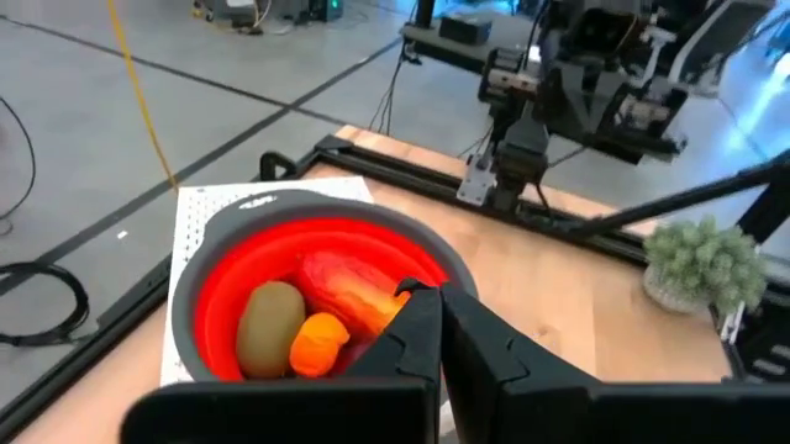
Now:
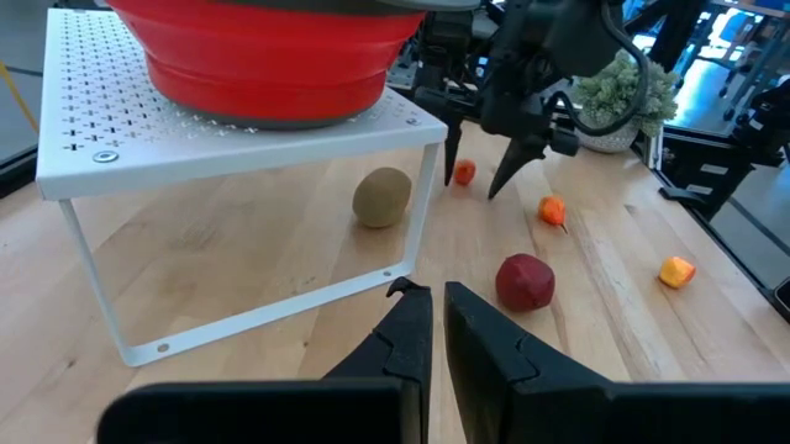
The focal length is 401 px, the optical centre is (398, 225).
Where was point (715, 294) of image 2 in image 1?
out of view
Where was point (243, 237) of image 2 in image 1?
hidden
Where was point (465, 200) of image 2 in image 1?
hidden
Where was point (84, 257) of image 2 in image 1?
out of view
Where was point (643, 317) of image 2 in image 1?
out of view
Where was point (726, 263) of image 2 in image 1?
out of view
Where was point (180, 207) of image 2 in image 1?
hidden
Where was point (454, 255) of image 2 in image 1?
out of view
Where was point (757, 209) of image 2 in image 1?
out of view
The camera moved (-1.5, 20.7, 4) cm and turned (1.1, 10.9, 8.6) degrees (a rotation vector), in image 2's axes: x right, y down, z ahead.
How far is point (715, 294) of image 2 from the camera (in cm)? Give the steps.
Match in image 1: out of view, so can't triangulate
Depth ≈ 38.5 cm
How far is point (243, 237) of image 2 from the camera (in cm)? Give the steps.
Match in image 1: hidden, so can't triangulate
Depth ≈ 35.3 cm
